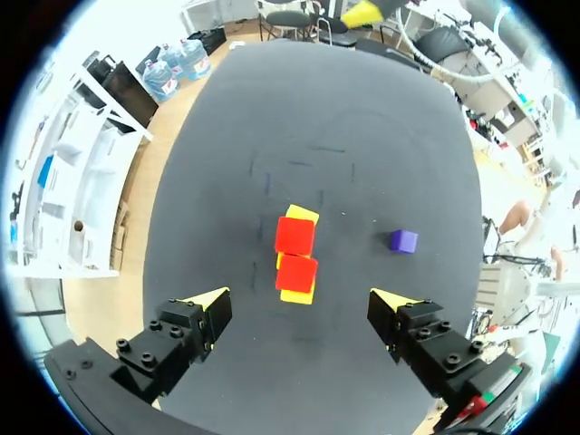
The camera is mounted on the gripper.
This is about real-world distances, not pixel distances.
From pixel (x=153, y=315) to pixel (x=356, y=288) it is 362 millimeters.
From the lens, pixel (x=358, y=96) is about 319 millimeters away.
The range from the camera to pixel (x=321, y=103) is 314 millimeters.
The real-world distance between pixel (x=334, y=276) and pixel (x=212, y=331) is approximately 214 millimeters.
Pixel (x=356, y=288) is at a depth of 263 millimeters.
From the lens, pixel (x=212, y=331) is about 76 millimeters away.
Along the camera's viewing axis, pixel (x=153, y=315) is 244 millimeters out.
